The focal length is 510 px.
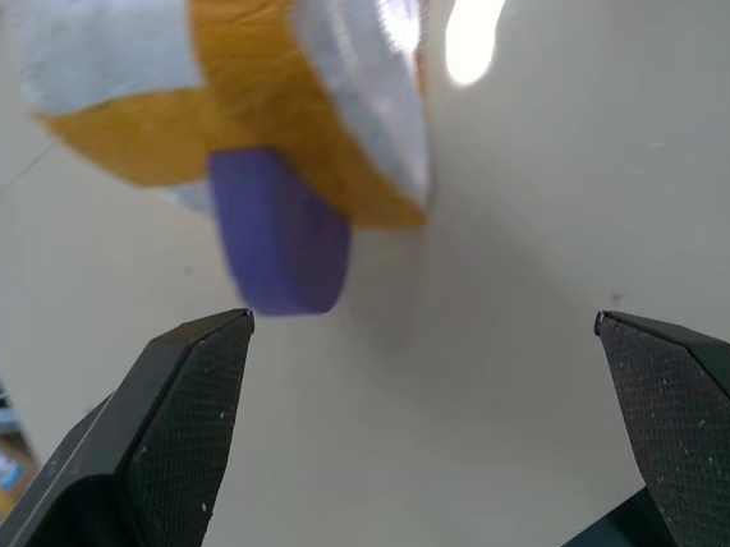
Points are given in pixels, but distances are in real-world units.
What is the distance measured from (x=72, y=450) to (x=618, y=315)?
0.091 meters

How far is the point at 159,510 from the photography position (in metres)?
0.063

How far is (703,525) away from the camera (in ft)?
0.221

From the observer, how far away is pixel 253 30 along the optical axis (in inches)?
4.88

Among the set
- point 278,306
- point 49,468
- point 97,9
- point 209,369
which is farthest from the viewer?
point 278,306

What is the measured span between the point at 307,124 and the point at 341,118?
11 mm

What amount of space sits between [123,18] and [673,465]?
158 mm

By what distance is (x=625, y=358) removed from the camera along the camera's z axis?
0.091 meters

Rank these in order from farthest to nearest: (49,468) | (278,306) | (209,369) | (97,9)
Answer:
(278,306)
(97,9)
(209,369)
(49,468)

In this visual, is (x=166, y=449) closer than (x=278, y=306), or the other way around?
(x=166, y=449)

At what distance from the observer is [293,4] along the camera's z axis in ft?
0.403

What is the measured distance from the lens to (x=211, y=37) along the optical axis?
0.126 metres

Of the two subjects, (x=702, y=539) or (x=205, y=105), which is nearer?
(x=702, y=539)

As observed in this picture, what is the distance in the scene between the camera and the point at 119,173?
0.178m

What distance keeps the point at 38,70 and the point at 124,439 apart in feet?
0.444

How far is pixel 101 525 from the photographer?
0.187 ft

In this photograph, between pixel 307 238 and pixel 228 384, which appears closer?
pixel 228 384

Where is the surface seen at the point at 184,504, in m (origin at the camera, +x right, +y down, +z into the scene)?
(-0.025, 0.032, 0.069)

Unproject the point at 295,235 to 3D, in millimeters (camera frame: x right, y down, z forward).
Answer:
(-24, -13, 178)

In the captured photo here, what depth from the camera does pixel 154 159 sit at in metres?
0.166

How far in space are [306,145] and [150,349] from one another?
0.335 feet

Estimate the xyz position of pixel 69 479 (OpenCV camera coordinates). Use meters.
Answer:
(-0.033, 0.023, 0.056)

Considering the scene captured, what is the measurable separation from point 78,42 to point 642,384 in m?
0.161
